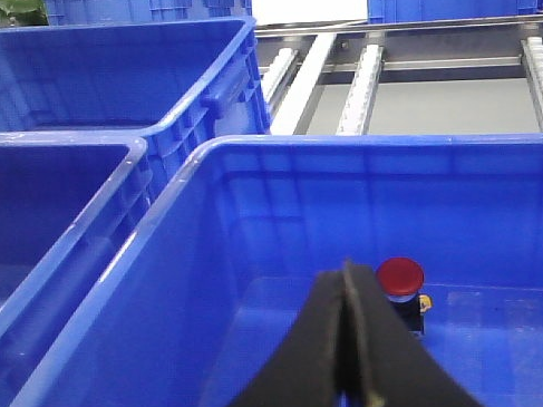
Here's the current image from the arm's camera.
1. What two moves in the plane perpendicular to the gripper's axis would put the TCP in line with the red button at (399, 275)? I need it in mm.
You'd move 48 millimeters right and 168 millimeters down.
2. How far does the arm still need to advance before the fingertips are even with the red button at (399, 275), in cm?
27.8 centimeters or so.
